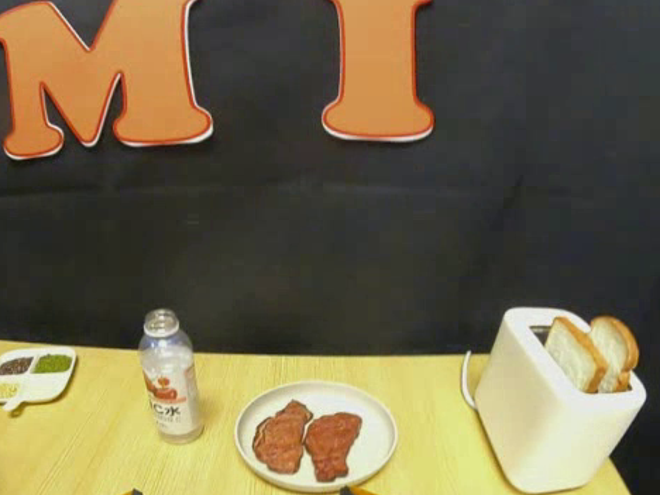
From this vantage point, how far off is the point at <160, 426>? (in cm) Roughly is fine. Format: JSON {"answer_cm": 47}
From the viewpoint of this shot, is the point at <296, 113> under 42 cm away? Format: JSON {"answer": false}
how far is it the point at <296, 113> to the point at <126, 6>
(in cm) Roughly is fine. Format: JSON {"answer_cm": 31}
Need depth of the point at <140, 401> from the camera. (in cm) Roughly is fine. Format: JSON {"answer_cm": 56}
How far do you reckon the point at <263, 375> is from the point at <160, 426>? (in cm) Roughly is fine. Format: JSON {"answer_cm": 20}
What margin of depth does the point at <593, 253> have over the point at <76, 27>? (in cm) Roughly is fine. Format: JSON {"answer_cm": 17}
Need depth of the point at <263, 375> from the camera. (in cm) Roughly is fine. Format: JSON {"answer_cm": 64}
